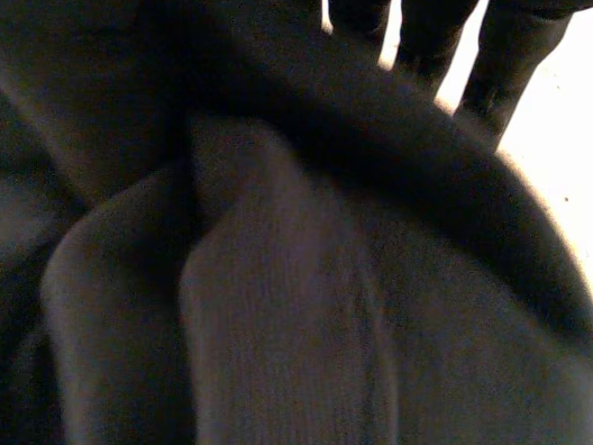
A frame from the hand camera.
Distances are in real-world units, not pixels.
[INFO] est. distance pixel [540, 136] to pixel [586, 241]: 13 centimetres
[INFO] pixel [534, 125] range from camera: 52 centimetres
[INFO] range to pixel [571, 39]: 54 centimetres
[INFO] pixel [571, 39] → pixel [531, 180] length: 19 centimetres
